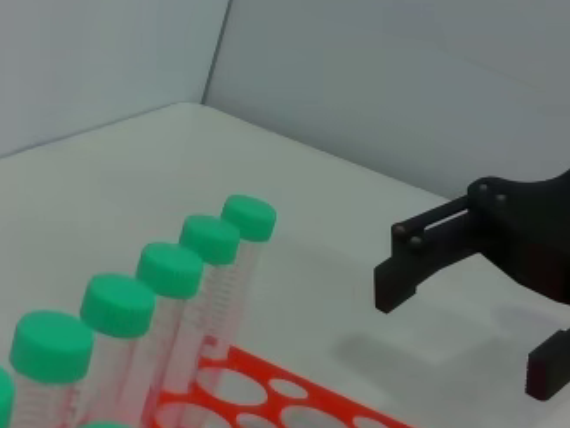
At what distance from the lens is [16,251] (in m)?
0.573

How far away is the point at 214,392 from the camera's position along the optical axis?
0.415 metres

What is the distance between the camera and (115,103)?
820mm

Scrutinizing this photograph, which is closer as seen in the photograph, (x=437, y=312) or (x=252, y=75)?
(x=437, y=312)

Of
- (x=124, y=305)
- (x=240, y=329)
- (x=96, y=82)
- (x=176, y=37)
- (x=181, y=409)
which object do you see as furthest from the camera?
(x=176, y=37)

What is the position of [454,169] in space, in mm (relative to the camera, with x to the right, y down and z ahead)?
(144, -38, 924)

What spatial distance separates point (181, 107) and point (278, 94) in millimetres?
91

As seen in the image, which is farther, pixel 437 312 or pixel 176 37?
pixel 176 37

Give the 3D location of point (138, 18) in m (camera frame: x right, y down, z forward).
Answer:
(-0.111, -0.148, 0.799)

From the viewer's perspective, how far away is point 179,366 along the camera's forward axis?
371mm

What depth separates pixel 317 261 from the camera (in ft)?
2.282

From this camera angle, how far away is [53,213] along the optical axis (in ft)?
2.084

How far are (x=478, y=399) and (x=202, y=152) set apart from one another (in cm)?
34.3

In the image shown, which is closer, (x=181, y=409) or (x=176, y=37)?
(x=181, y=409)

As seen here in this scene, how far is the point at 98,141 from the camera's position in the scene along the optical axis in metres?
0.782

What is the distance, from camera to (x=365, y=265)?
71.5cm

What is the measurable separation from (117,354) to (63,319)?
33 millimetres

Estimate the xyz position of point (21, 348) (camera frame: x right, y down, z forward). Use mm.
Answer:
(-67, 34, 265)

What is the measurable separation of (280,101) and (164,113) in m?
0.117

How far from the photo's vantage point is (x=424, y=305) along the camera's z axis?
0.680 metres

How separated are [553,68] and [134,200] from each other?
0.380m

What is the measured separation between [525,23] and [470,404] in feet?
1.347

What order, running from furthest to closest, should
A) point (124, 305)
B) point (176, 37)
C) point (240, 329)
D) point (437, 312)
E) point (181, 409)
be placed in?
point (176, 37), point (437, 312), point (240, 329), point (181, 409), point (124, 305)
